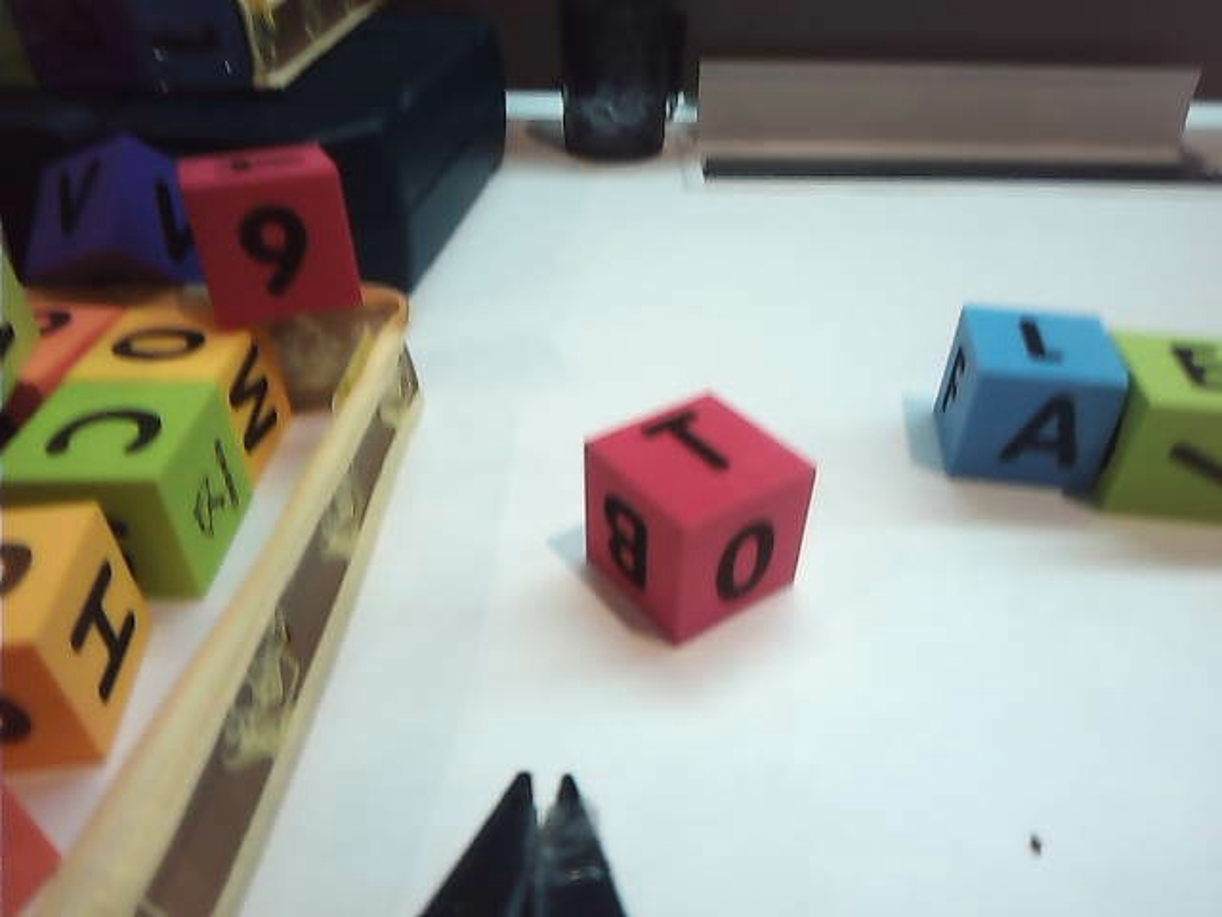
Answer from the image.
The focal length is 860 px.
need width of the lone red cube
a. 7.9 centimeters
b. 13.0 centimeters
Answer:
a.
